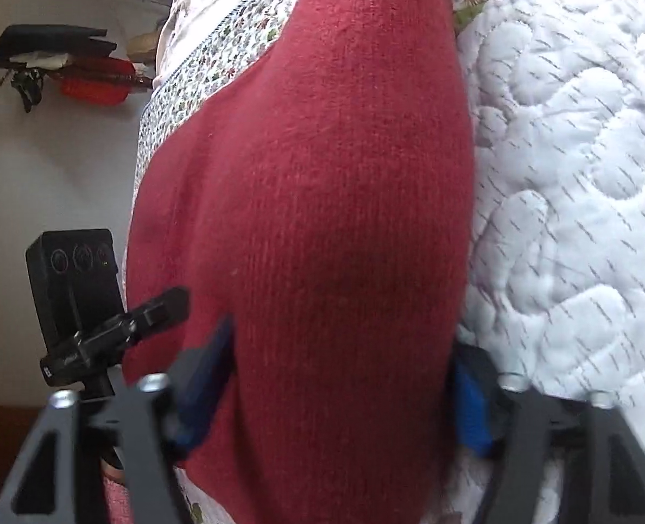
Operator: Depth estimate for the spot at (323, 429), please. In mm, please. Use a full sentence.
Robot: The spot at (323, 429) has a depth from the camera of 84mm.
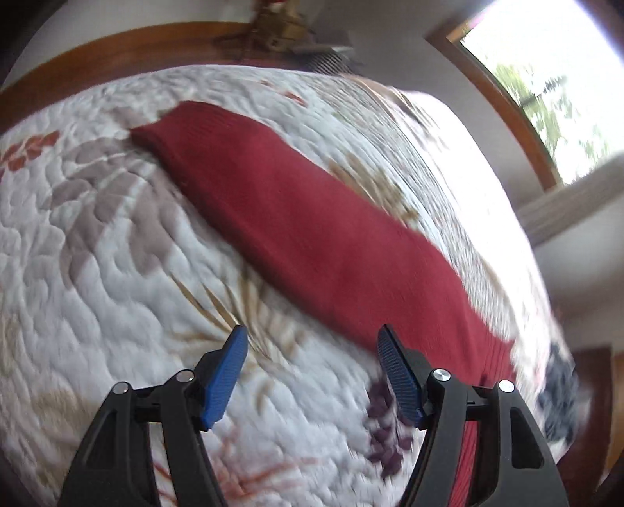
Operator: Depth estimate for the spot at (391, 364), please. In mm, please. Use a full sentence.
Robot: The spot at (391, 364) has a depth from the camera of 94mm.
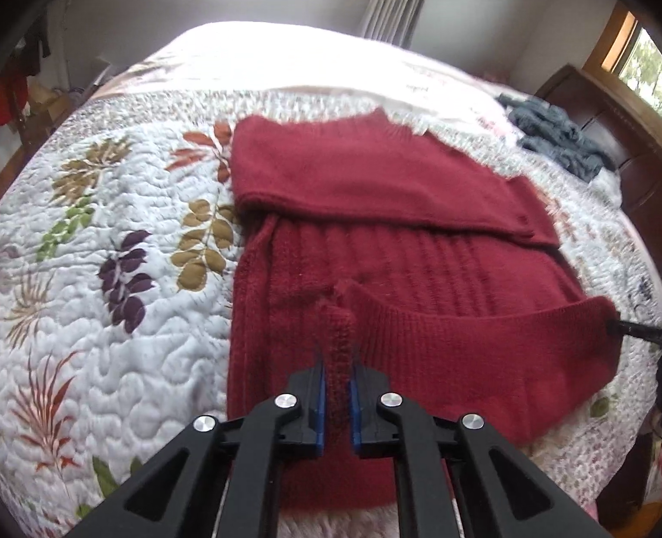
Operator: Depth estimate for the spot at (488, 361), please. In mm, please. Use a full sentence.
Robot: The spot at (488, 361) has a depth from the camera of 184mm.
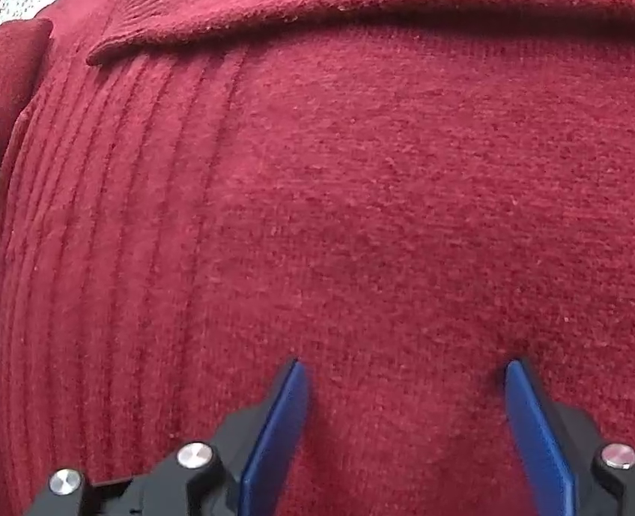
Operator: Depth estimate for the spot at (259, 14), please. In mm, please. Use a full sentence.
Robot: The spot at (259, 14) has a depth from the camera of 165mm.
